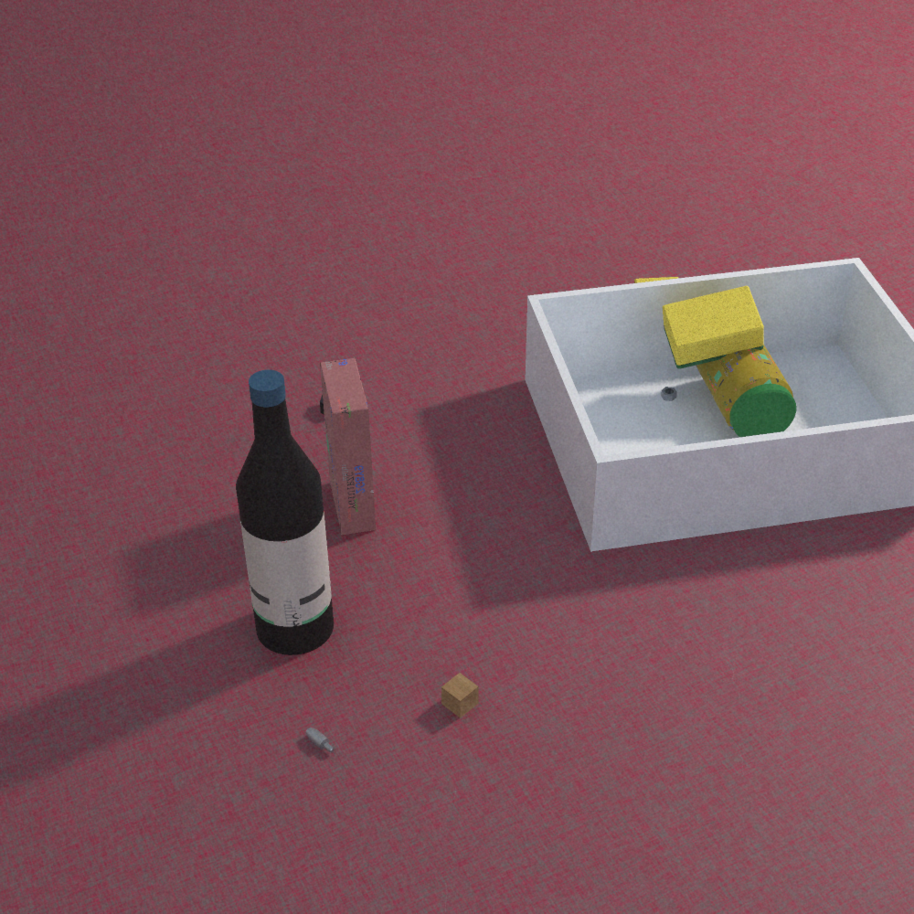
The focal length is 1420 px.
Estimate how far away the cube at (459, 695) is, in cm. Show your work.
Physical span ≈ 3.4 cm
Edge pixels: (445, 684), (474, 706)
Apparent span = √((474 − 445)² + (706 − 684)²) = 36 px
Depth = focal length × physical span ÷ apparent span = 1420 × 3.4 ÷ 36 = 134.1 cm
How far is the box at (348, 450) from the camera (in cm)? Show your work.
Physical span ≈ 18.3 cm
Edge pixels: (341, 359), (356, 532)
Apparent span = √((356 − 341)² + (532 − 359)²) = 174 px
Depth = focal length × physical span ÷ apparent span = 1420 × 18.3 ÷ 174 = 149.3 cm
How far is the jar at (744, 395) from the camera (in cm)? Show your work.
Physical span ≈ 7.8 cm
Edge pixels: (719, 409), (782, 374)
Apparent span = √((782 − 719)² + (409 − 374)²) = 72 px
Depth = focal length × physical span ÷ apparent span = 1420 × 7.8 ÷ 72 = 153.8 cm
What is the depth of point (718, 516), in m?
1.476
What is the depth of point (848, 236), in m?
1.941
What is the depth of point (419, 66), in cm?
235.9
